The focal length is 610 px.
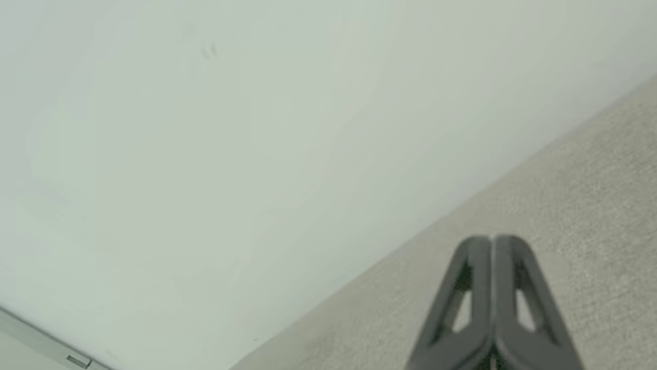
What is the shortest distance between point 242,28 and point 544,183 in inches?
16.40

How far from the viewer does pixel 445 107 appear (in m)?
0.680

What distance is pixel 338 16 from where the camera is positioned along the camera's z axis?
66.3cm

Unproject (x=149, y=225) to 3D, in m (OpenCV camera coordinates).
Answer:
(-0.243, 0.058, 0.930)

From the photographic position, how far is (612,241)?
300 mm

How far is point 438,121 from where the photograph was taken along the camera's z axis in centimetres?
69.1

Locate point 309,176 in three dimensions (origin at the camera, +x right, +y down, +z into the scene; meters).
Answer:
(-0.021, -0.011, 0.794)

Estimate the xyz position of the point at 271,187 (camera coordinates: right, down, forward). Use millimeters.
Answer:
(-70, 3, 822)

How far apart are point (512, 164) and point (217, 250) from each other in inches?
17.76

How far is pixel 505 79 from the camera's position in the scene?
0.638 meters

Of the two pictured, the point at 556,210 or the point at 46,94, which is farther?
the point at 46,94

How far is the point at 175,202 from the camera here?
889mm

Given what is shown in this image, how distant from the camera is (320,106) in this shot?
732mm

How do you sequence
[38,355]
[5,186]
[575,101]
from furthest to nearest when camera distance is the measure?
[38,355]
[5,186]
[575,101]

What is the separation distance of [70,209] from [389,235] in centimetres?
46.0

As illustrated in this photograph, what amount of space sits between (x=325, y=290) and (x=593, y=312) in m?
0.652

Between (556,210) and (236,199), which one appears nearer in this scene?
(556,210)

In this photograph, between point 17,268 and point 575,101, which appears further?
point 17,268

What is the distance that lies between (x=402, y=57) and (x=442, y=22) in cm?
5.9

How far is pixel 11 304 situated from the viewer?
1.143m

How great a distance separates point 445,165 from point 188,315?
52.6 cm

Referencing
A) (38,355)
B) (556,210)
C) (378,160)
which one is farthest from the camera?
(38,355)

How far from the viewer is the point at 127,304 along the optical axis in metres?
1.057
